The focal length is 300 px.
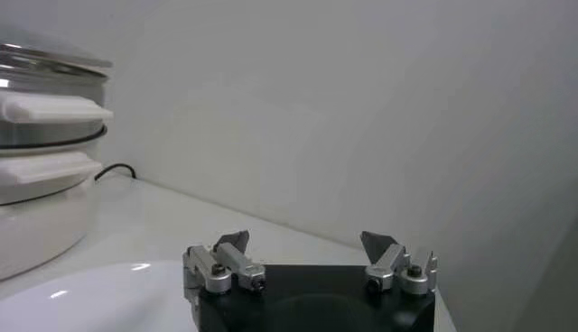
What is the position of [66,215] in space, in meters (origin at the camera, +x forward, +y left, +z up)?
(0.345, 0.266, -0.056)

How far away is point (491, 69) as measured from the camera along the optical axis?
17.70 inches

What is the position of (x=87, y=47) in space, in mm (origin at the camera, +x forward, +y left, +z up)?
(618, 433, 253)

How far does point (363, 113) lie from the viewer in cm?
50.8

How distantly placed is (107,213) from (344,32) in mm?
493

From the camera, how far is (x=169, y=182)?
63.0 centimetres

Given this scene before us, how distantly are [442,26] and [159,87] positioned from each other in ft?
1.725

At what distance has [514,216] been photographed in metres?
0.480

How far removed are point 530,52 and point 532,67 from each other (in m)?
0.021

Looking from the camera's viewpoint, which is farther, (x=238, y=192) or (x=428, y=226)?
(x=238, y=192)

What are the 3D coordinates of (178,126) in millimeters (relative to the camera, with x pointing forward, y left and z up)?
(601, 232, 83)

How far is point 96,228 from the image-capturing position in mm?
437

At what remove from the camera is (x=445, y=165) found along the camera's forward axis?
491mm

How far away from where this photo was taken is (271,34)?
0.525 meters

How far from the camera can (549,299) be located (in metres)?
0.492

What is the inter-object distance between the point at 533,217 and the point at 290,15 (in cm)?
52.4

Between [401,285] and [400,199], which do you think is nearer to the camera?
[401,285]

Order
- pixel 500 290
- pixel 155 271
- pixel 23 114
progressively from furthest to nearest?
pixel 500 290, pixel 155 271, pixel 23 114

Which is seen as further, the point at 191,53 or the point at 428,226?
the point at 191,53

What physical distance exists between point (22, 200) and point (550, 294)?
2.462 feet

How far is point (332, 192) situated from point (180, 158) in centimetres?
32.1

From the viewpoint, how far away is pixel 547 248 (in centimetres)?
47.7

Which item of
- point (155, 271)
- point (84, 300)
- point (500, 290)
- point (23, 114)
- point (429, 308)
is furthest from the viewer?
point (500, 290)
